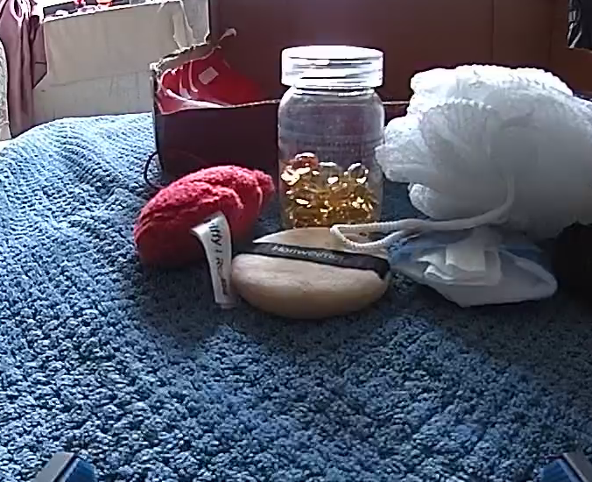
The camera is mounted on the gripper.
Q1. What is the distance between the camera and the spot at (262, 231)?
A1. 0.225m

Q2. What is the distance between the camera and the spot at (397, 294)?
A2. 0.176m

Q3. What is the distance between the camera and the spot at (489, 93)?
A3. 0.182m

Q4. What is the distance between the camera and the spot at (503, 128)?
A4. 0.178m

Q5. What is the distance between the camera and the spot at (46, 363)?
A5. 0.142m

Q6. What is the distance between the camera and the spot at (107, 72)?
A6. 1.935m

